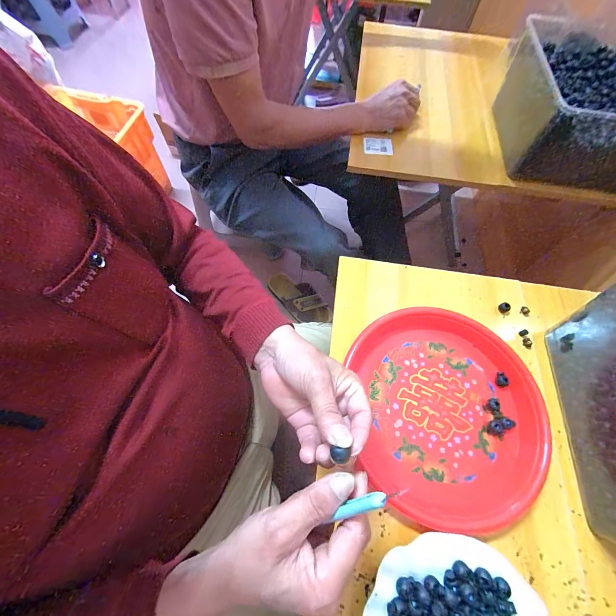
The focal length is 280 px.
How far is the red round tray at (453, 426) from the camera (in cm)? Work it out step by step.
Opposite edges: (443, 308), (443, 532)
Physical size ≈ 28.7 cm
Apparent size = 532 - 308 = 224 px
Distance from the camera = focal length × physical size / apparent size = 280 × 28.7 / 224 = 35.9 cm
